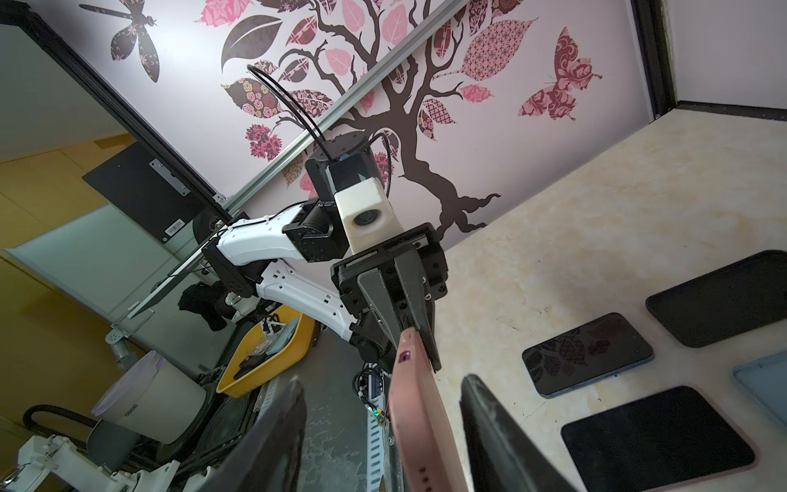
Rotate this picture by 180°. Which side is the dark phone at pixel [602, 347] on relative to the pink-cased phone at pixel [419, 419], right or left? left
To close the horizontal gap between the dark phone at pixel [602, 347] and the gripper by moving only the dark phone at pixel [602, 347], should it be shifted left or right? left
